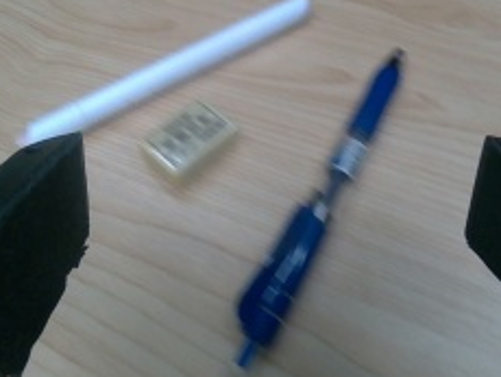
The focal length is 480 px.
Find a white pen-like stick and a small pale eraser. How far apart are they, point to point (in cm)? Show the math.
White pen-like stick: at (86, 112), depth ≈ 19.5 cm
Small pale eraser: at (181, 144), depth ≈ 17.9 cm
Offset in the image plane ≈ 4.3 cm
Depth offset = 19.5 − 17.9 = 1.6 cm
Total distance = √(offset in the image plane² + depth offset²) = √(4.3² + 1.6²) = 4.6 cm
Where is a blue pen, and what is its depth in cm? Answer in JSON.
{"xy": [271, 293], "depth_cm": 14.9}
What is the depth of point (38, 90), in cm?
21.7
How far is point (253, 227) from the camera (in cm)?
17.2
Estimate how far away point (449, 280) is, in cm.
15.8
